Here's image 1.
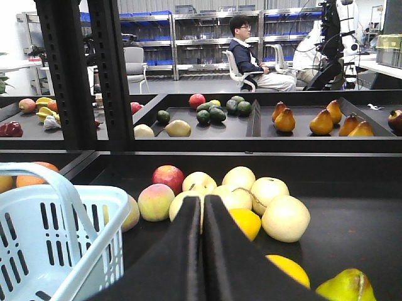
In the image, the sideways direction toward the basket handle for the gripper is left.
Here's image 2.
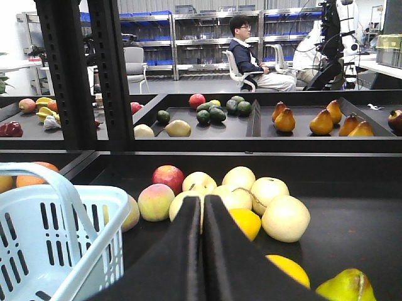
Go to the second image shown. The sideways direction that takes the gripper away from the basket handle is right.
